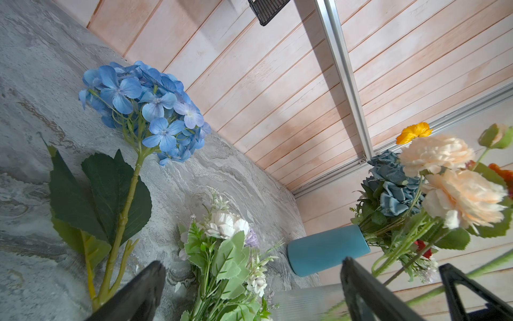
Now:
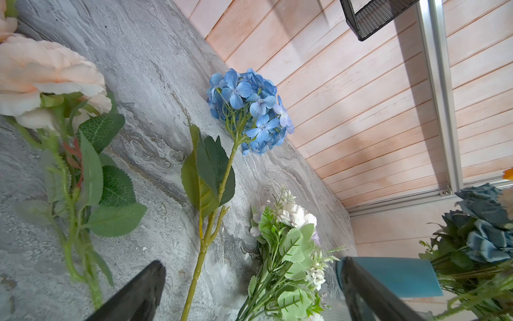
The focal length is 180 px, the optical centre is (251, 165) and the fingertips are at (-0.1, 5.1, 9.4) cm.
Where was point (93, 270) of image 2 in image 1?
out of view
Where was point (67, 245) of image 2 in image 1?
out of view
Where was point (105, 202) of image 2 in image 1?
out of view
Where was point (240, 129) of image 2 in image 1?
[141, 138]
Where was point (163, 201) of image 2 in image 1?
[15, 267]
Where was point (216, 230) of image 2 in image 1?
[118, 278]
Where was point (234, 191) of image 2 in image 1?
[151, 213]
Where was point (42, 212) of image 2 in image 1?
out of view
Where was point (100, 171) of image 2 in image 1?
out of view
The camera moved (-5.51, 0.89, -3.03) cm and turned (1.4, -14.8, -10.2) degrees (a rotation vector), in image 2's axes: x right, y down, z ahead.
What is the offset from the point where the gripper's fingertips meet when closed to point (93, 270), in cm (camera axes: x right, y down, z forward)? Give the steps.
In image 1: out of view, so can't triangulate
Estimated depth ≈ 14.8 cm
Right of the camera ≈ -13.0 cm
Down from the camera ≈ 8.1 cm
Offset = (right, down, depth) - fingertips = (-13.0, 8.1, 14.8) - (-0.1, 5.1, 9.4) = (-12.9, 3.0, 5.4) cm
Is that point where the fingertips would close? no
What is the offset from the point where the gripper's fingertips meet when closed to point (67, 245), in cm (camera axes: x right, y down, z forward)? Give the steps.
In image 1: out of view, so can't triangulate
Estimated depth ≈ 13.9 cm
Right of the camera ≈ -14.3 cm
Down from the camera ≈ 5.8 cm
Offset = (right, down, depth) - fingertips = (-14.3, 5.8, 13.9) - (-0.1, 5.1, 9.4) = (-14.2, 0.7, 4.5) cm
Is that point where the fingertips would close? no
